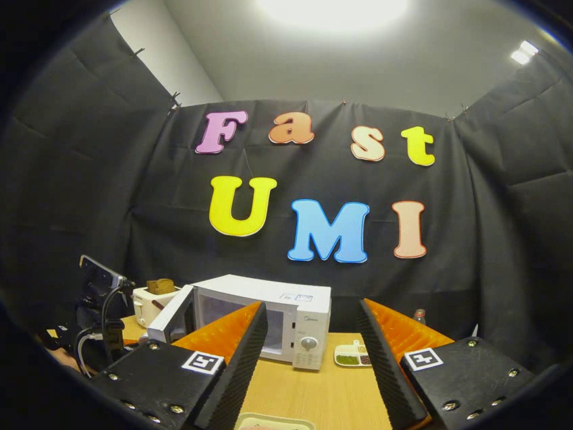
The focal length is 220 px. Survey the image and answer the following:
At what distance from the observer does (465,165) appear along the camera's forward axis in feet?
2.56

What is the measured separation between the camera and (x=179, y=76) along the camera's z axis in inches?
65.68

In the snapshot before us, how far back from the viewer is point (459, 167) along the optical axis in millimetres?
791

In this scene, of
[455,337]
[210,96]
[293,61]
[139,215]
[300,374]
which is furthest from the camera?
[210,96]

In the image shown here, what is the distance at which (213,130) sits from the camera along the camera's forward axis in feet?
3.59

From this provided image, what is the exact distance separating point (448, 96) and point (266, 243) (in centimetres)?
254.3

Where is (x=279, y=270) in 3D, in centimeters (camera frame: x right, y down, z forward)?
(-3.2, 26.8, 89.1)

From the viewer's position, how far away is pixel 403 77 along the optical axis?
156.3 cm

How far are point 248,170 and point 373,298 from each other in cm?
87.9

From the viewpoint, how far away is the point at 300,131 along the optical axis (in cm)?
101.7

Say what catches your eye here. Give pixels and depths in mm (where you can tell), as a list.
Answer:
- microwave [298, 317]: 459 mm
- plate [254, 422]

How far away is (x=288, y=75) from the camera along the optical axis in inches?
76.98

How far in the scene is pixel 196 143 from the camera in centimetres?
108.6

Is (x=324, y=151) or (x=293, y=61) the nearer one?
(x=324, y=151)

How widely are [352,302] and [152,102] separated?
180.3 cm

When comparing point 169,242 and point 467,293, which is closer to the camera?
point 467,293

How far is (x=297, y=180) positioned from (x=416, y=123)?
0.77m

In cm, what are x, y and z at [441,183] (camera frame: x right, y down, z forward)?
(73.9, -17.1, 82.8)
